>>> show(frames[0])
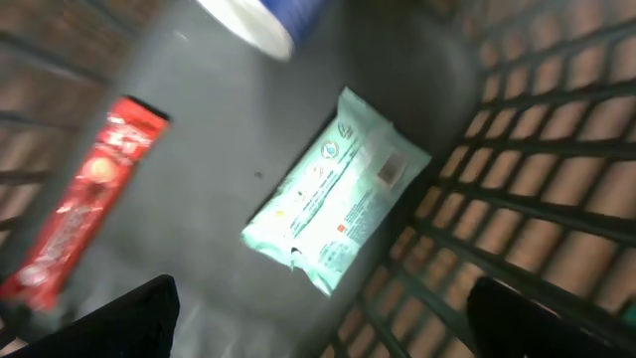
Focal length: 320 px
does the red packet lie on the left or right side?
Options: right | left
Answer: left
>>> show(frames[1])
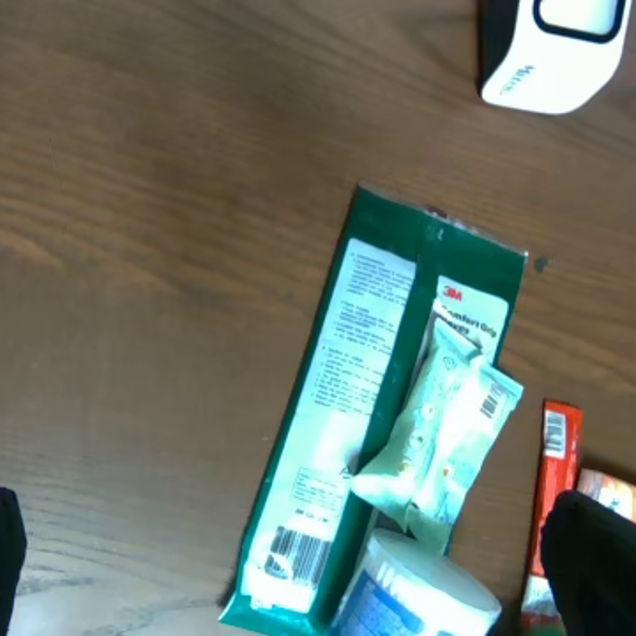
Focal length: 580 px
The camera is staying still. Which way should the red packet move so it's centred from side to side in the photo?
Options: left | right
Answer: left
